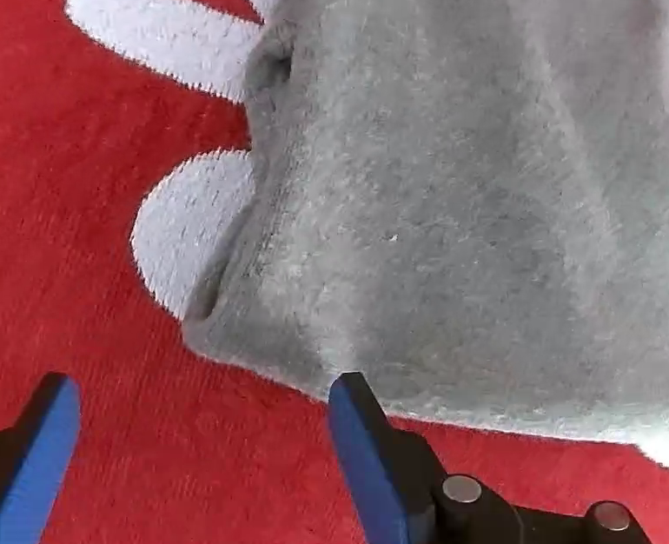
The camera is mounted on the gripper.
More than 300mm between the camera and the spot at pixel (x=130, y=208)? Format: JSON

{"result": false}

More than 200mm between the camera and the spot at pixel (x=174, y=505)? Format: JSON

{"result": false}

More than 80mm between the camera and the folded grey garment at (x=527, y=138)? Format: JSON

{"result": true}

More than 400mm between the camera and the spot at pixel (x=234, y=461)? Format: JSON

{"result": false}

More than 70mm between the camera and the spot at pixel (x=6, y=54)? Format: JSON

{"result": true}

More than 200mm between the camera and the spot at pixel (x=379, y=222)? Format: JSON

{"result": false}

